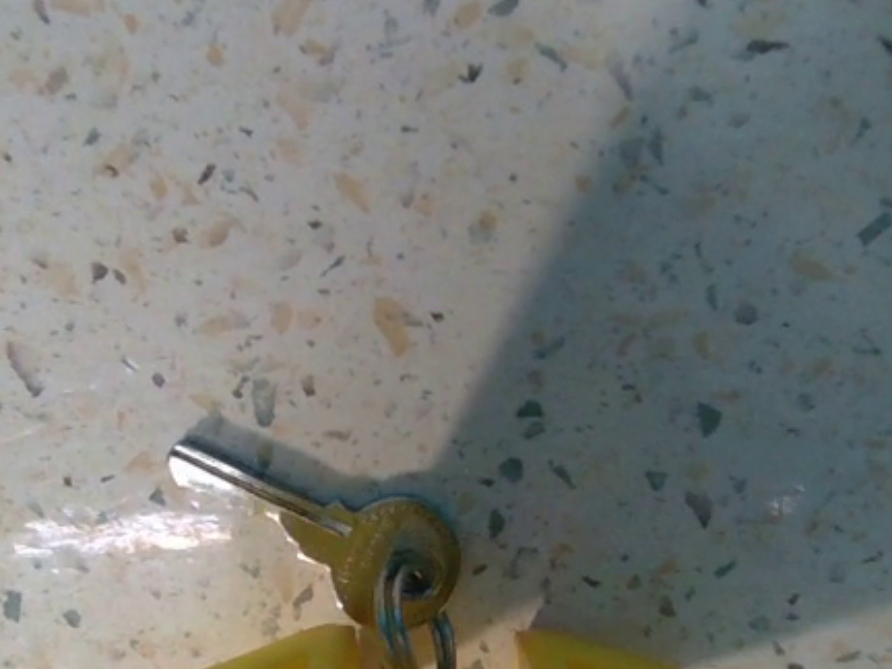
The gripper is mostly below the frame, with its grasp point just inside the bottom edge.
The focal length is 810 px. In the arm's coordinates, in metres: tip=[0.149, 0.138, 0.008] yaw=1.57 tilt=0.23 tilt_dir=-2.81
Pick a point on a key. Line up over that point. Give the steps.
Key: at (321, 533)
Going straight down, the gripper lands at: (434, 667)
Error right in the picture ≈ -0.012 m
Error up in the picture ≈ 0.017 m
Picture right, in the arm's axes = (cos(yaw), sin(yaw)) = (cos(1.57), sin(1.57)) = (0.001, 1.000)
Picture up, in the arm's axes = (-sin(yaw), cos(yaw)) = (-1.000, 0.001)
Move = error right · picture right + error up · picture up = -0.012 · (0.001, 1.000) + 0.017 · (-1.000, 0.001) = (-0.017, -0.012) m
Goal = tip + move = (0.149, 0.138) + (-0.017, -0.012) = (0.132, 0.126) m
Distance to move = √((-0.017)² + (-0.012)²) = 0.021 m
Lined up before moving (within 0.02 m)? 0.021 ≥ 0.02, so no
